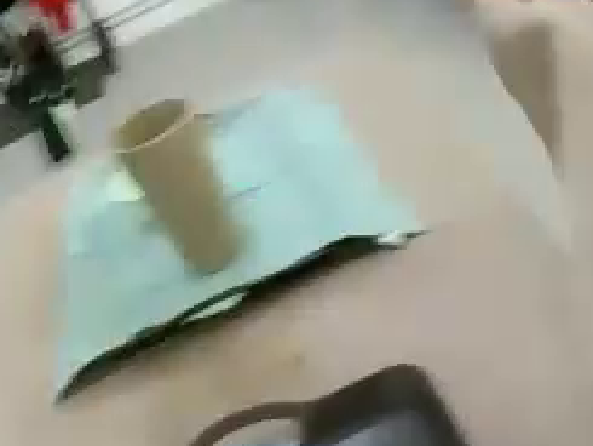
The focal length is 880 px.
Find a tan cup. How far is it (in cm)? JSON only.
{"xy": [160, 141], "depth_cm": 72.5}
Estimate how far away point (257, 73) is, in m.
3.28
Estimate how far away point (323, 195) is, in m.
0.85
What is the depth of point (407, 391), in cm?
63.4
